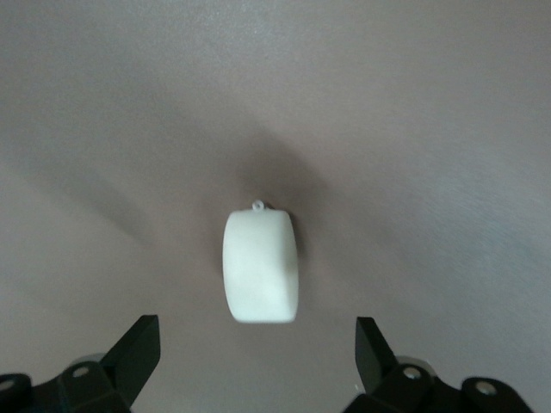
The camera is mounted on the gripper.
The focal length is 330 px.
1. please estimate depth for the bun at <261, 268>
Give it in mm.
Approximately 168 millimeters.
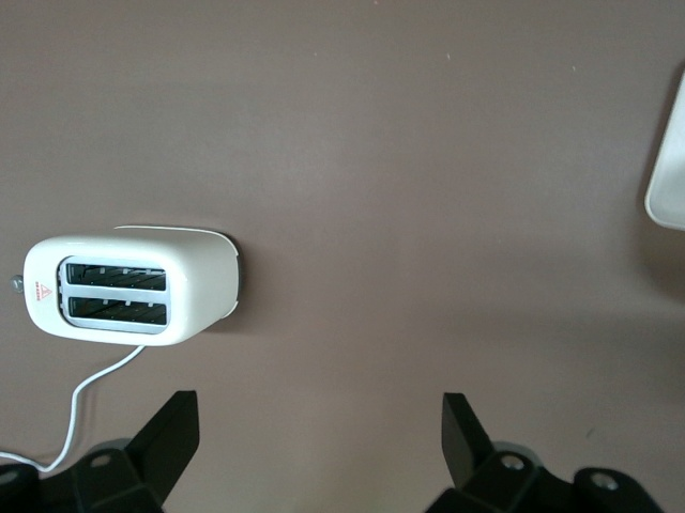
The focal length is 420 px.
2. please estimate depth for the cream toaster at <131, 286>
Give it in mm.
Approximately 515 millimeters.
